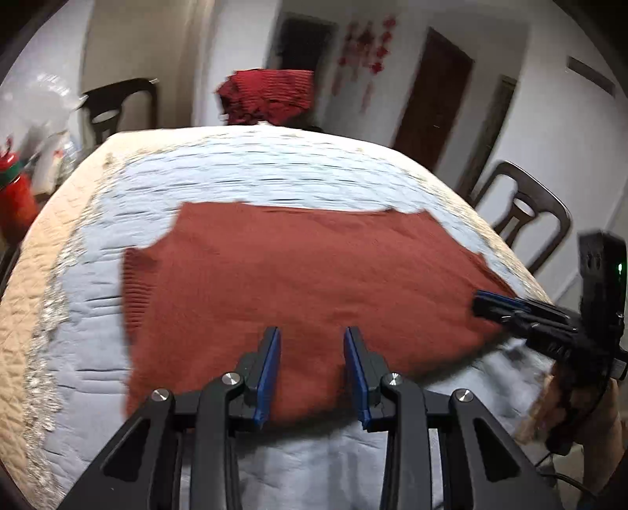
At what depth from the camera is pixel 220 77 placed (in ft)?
4.240

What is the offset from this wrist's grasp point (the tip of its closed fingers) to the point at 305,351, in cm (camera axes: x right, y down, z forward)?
(-0.2, 1.2, 0.3)

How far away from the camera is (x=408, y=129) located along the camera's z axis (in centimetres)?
213.7

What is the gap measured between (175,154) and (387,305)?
416mm

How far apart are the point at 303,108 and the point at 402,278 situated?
1.145m

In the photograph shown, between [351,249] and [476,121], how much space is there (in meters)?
3.108

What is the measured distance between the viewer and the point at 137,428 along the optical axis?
47 mm

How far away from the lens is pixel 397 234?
26.3cm

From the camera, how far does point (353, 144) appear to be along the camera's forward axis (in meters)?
0.588

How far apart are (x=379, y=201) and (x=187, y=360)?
0.336 metres

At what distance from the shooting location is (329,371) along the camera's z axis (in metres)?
0.127

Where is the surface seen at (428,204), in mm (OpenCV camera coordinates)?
(220, -122, 401)

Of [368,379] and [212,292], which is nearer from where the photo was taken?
[368,379]

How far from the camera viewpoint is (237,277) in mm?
163

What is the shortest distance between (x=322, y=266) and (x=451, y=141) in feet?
10.526

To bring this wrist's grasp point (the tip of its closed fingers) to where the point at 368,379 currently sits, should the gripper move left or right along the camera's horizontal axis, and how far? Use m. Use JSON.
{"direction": "right", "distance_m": 0.021}

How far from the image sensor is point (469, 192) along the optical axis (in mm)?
2387

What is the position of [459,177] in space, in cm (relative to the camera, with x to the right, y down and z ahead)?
(185.9, -114.7, 243.4)

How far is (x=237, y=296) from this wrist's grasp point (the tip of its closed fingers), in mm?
54

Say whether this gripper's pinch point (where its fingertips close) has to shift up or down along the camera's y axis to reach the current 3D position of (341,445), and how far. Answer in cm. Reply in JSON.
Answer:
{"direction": "down", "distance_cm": 6.9}

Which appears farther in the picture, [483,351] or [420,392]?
[483,351]

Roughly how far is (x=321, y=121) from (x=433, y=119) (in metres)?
1.694

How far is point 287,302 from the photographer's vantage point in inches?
6.22

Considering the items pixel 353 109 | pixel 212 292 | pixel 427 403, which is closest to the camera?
pixel 427 403

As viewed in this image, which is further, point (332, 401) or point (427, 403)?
point (332, 401)

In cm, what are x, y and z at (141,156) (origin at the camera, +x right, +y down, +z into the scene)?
(-30.9, -20.8, 32.7)

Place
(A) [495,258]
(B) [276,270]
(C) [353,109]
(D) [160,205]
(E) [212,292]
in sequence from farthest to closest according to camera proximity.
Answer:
(C) [353,109] → (A) [495,258] → (D) [160,205] → (B) [276,270] → (E) [212,292]
